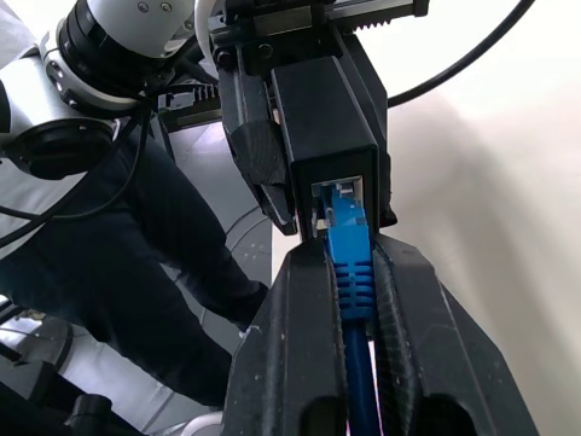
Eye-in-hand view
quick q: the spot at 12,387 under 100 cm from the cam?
Yes
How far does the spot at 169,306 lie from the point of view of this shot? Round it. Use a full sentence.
Measured from the camera, the spot at 169,306 is 73 cm away.
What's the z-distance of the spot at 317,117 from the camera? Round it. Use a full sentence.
The spot at 317,117 sits 11 cm from the camera.
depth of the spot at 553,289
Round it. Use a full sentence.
Along the camera's viewing axis, the spot at 553,289 is 18 cm out.
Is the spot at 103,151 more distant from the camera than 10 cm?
Yes
